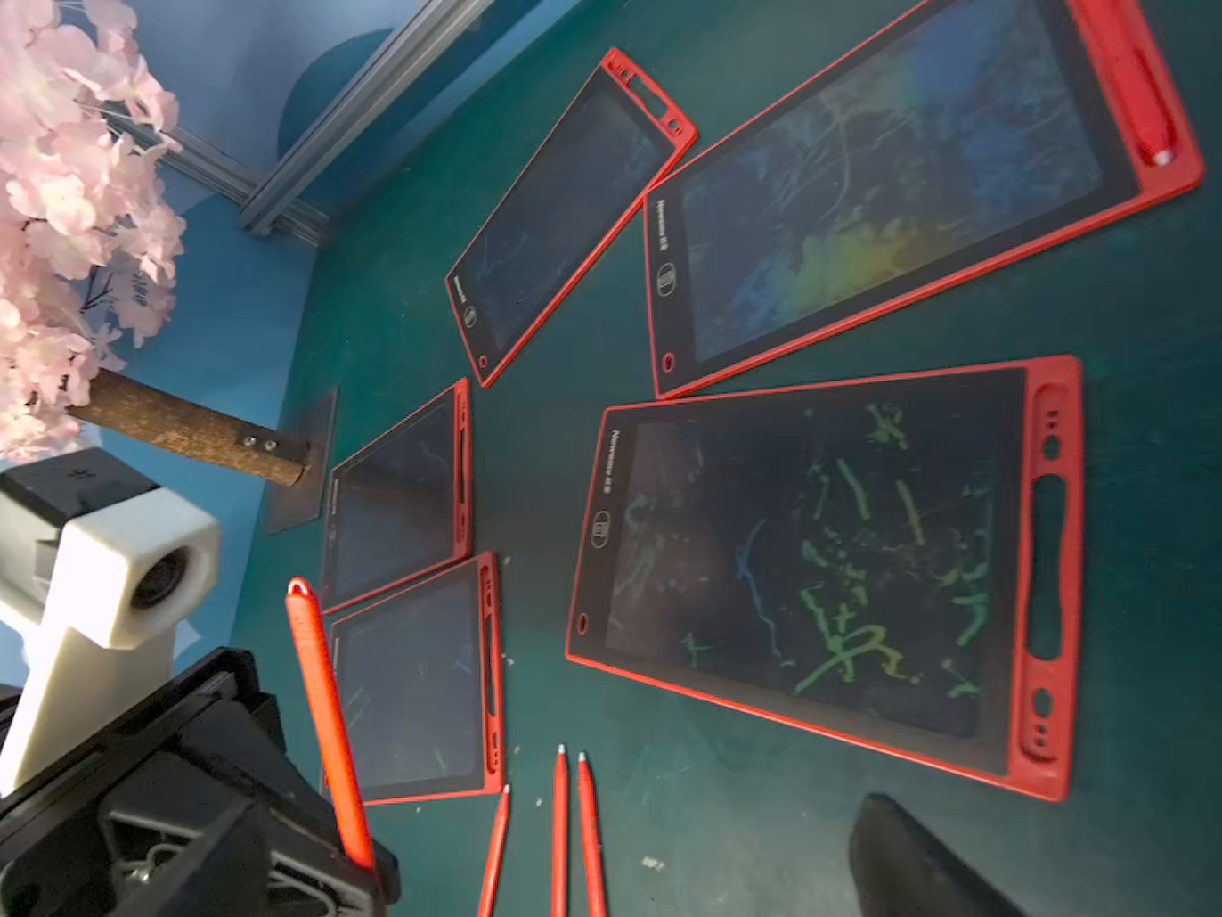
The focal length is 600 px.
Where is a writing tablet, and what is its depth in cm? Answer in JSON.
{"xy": [821, 536], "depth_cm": 26.5}
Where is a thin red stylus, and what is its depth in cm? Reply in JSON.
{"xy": [559, 781], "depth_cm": 33.4}
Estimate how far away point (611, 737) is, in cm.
32.0
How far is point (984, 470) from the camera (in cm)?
22.9
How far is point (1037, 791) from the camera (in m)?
0.198
